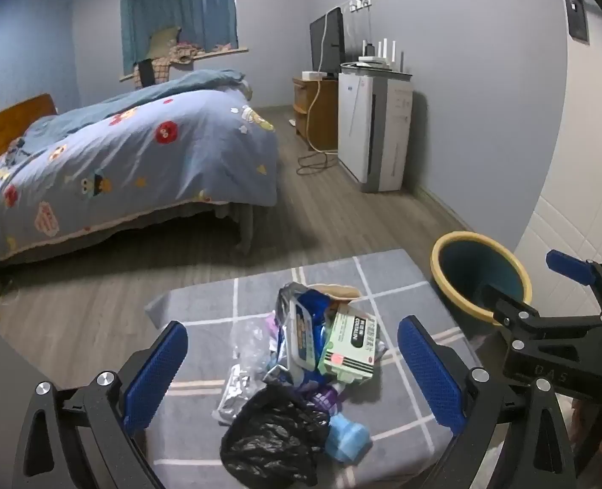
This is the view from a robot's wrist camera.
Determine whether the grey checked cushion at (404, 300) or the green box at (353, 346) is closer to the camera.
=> Depth-wise, of the grey checked cushion at (404, 300) and the green box at (353, 346), the nearer is the green box.
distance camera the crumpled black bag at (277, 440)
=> The crumpled black bag at (277, 440) lies at roughly 0.228 metres from the camera.
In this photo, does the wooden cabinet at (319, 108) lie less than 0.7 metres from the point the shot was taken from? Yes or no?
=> No.
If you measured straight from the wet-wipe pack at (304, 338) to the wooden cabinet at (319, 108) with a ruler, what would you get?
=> distance from the wet-wipe pack at (304, 338) to the wooden cabinet at (319, 108) is roughly 1.573 metres
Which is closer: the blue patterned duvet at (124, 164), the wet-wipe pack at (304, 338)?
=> Out of the blue patterned duvet at (124, 164) and the wet-wipe pack at (304, 338), closest to the camera is the wet-wipe pack.
